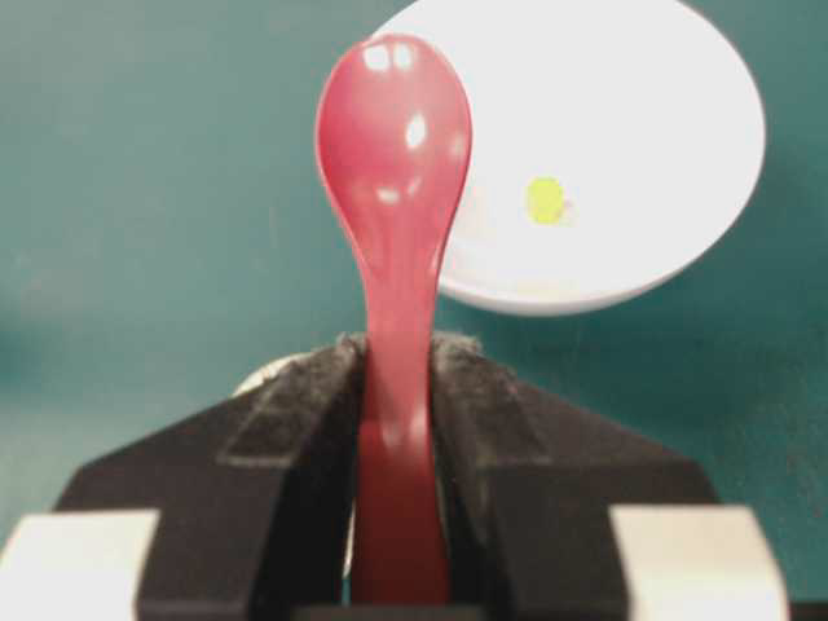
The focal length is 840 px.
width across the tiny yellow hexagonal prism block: 1.5 centimeters
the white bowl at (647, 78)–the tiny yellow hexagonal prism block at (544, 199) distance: 6.4 centimeters
